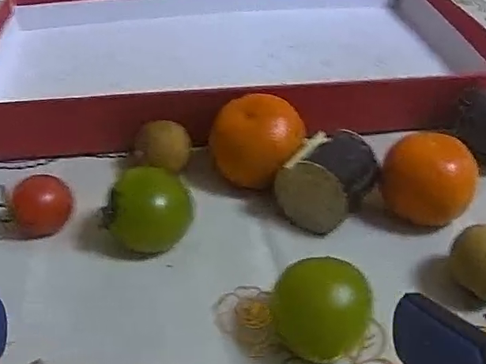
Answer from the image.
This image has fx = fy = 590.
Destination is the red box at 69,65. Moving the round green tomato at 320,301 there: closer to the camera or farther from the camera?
Farther

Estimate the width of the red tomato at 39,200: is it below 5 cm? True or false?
True

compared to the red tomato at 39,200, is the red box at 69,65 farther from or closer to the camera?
Farther

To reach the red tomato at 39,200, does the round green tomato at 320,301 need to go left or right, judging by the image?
Left

